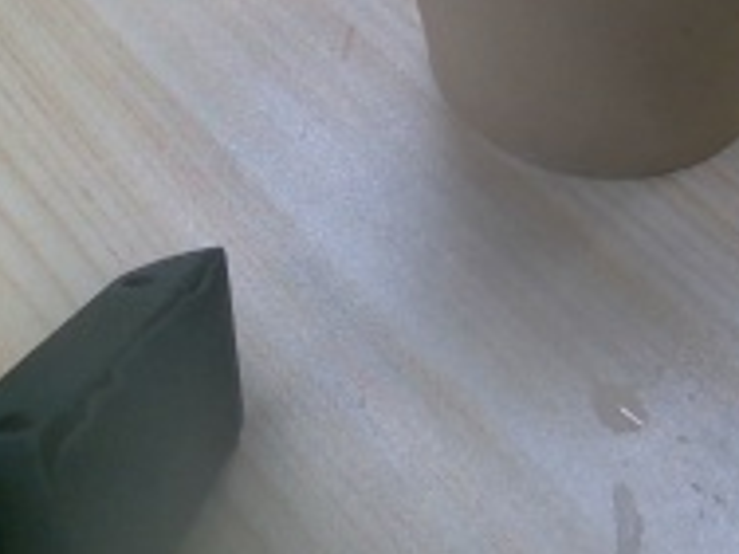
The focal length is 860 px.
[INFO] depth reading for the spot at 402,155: 121 millimeters
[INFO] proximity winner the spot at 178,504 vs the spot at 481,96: the spot at 178,504
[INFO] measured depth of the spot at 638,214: 111 millimeters
